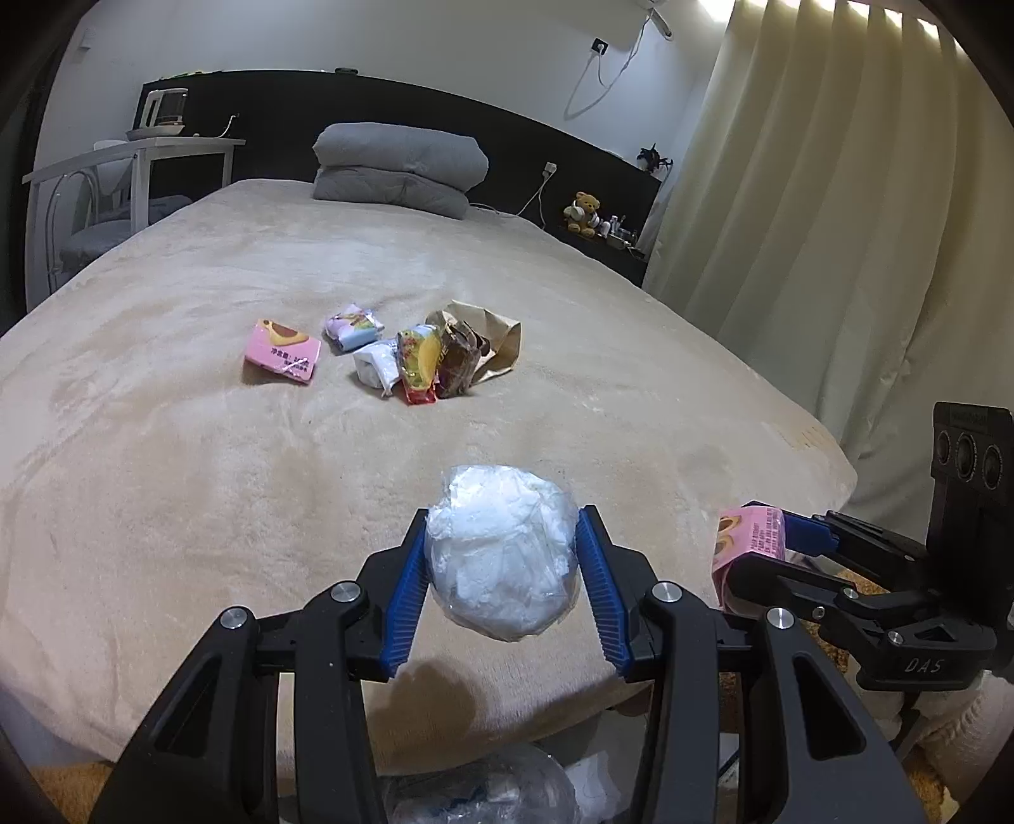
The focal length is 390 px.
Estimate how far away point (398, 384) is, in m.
0.318
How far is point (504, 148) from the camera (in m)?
1.647
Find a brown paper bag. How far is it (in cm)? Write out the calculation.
Location: (487, 324)
Opposite edges: (458, 302), (508, 370)
Span in pixels = √((508 - 458)² + (370 - 302)²) = 84 px
Physical span ≈ 8.8 cm
Distance = focal length × physical span / span in pixels = 390 × 8.8 / 84 = 40.9 cm
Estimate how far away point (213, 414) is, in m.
0.213
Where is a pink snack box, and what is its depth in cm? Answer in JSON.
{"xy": [276, 347], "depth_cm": 27.1}
